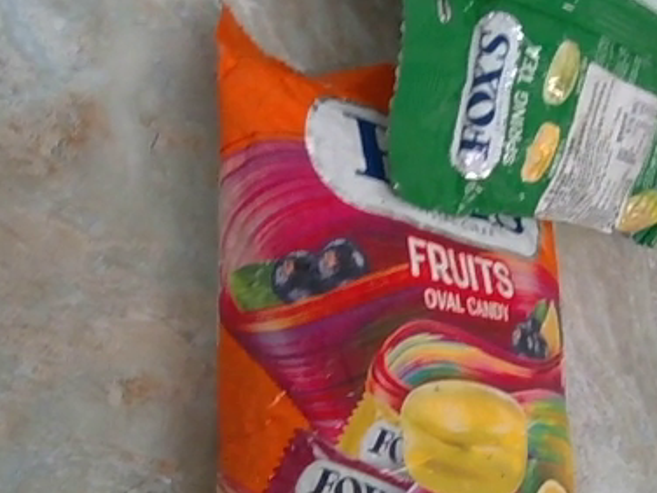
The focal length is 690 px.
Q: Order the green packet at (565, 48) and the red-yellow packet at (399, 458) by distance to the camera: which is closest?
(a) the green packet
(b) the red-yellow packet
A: (b) the red-yellow packet
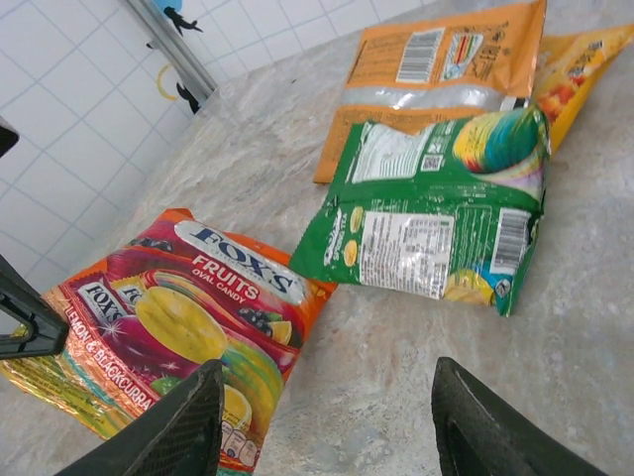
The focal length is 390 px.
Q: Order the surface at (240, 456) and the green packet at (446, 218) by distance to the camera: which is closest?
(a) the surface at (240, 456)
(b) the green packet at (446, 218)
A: (a) the surface at (240, 456)
